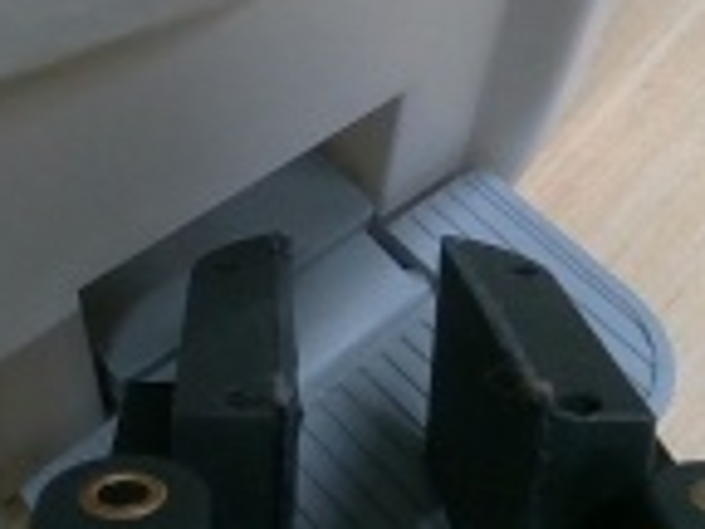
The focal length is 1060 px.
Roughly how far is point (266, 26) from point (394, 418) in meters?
0.040

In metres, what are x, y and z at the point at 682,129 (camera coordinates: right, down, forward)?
(0.049, -0.020, 0.161)

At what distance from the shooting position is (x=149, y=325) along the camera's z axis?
0.101 metres

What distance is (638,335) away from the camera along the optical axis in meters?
0.119

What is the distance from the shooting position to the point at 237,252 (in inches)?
3.80

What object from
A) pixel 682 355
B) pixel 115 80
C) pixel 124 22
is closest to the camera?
pixel 124 22

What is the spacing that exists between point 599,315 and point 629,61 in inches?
2.66

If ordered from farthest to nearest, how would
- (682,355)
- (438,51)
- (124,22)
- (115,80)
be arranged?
(682,355)
(438,51)
(115,80)
(124,22)

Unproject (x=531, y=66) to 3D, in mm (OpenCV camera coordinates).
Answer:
(21, -23, 125)

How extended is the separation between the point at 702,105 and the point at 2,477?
0.118m

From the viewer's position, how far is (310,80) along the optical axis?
0.093m

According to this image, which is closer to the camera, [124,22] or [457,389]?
[124,22]

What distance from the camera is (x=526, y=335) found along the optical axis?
8.3 centimetres

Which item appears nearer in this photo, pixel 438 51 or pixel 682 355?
pixel 438 51

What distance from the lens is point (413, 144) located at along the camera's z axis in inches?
4.32

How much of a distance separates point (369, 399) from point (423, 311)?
0.015 metres

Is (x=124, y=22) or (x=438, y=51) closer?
(x=124, y=22)

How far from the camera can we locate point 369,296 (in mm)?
115

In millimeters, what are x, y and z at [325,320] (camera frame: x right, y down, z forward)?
(-3, 6, 111)

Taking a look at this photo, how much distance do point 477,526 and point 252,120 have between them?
0.038 meters

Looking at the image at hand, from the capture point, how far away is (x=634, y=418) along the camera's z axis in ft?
0.237

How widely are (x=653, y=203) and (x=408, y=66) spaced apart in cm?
5.7

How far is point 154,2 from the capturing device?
0.162 feet
